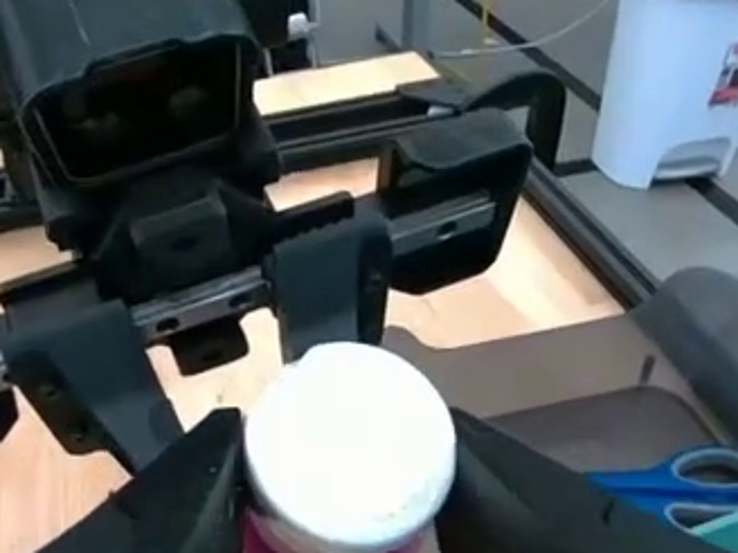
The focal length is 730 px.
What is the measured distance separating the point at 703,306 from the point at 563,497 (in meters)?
0.346

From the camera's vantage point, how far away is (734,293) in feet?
1.258

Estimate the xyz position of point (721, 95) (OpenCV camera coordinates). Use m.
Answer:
(0.845, -0.438, 1.922)

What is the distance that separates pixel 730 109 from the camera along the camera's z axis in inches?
77.52

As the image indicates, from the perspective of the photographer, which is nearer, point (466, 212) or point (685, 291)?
point (466, 212)

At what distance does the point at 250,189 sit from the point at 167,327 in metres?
0.040

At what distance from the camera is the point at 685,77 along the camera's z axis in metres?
1.857

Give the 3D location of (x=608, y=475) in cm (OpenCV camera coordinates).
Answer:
(11.6, 9.9, 37.2)

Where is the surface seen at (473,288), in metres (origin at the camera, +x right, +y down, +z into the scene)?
(0.068, 0.009, 0.503)

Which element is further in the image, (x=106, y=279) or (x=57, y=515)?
(x=57, y=515)

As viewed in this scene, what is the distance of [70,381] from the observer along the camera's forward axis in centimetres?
15.0

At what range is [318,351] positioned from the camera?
9.6cm

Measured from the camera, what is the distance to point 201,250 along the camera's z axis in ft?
0.564

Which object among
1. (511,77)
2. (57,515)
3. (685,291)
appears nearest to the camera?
(57,515)

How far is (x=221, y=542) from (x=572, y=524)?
0.036 metres

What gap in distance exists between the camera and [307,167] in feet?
2.004

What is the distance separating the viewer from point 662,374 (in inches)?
16.91

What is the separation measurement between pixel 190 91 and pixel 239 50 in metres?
0.014

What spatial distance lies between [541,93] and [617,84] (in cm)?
144.9

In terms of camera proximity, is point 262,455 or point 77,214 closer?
point 262,455

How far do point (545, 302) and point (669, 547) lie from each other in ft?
1.428

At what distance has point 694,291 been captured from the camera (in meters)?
0.392

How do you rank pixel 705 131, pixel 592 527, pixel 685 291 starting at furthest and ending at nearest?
pixel 705 131 > pixel 685 291 > pixel 592 527
